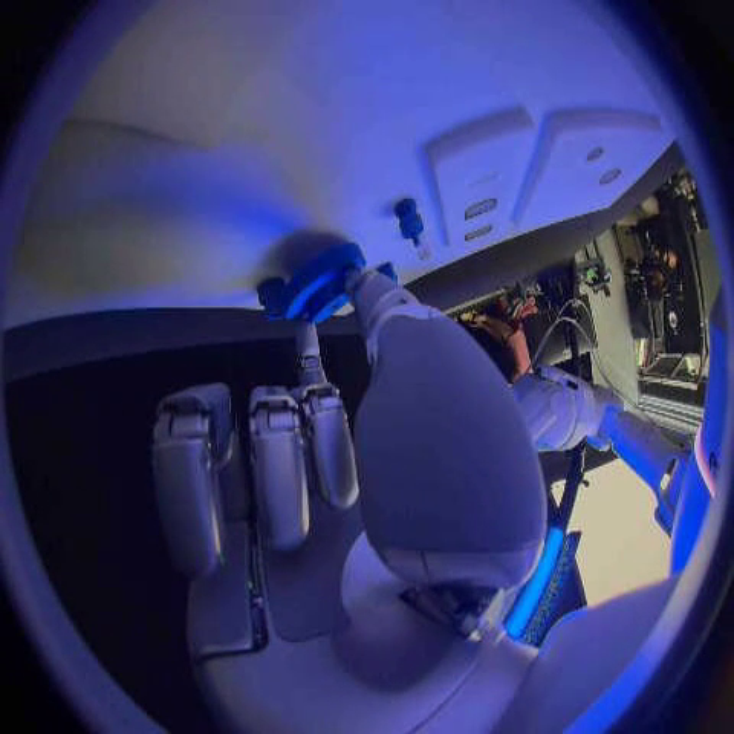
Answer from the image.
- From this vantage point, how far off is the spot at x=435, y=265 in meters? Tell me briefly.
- Looks like 0.214 m.
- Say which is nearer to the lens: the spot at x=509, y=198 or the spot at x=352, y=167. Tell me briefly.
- Going with the spot at x=352, y=167.
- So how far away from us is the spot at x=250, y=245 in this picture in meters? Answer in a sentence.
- The depth is 0.095 m.
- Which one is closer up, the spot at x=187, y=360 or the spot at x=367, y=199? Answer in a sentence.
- I'd say the spot at x=367, y=199.
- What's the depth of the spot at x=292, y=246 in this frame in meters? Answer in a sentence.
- Its depth is about 0.113 m.
